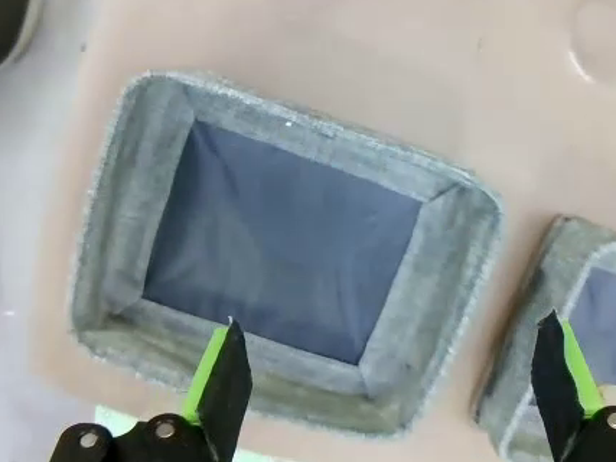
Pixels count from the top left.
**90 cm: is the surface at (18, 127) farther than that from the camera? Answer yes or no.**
Yes.

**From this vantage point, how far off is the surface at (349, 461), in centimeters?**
49.4 cm.

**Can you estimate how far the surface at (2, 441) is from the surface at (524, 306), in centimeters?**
170.0 cm.

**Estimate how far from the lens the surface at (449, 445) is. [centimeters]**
49.3 cm.

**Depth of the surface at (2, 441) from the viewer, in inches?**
56.7 in.

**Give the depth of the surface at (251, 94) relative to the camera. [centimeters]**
33.5 cm.

